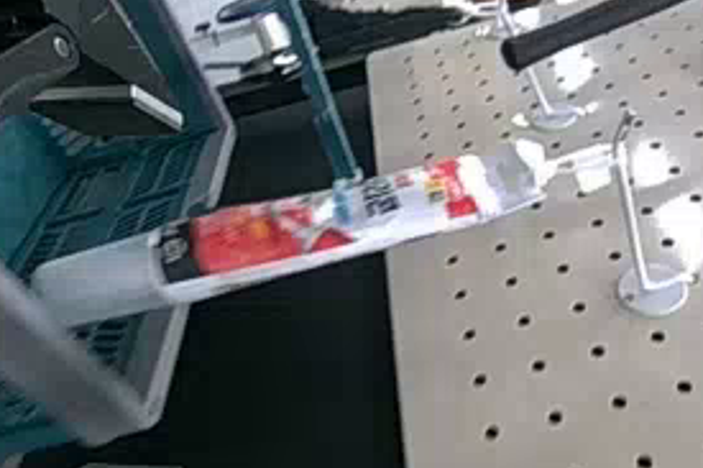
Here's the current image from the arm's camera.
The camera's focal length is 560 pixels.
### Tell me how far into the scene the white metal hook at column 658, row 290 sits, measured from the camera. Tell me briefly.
274 millimetres.

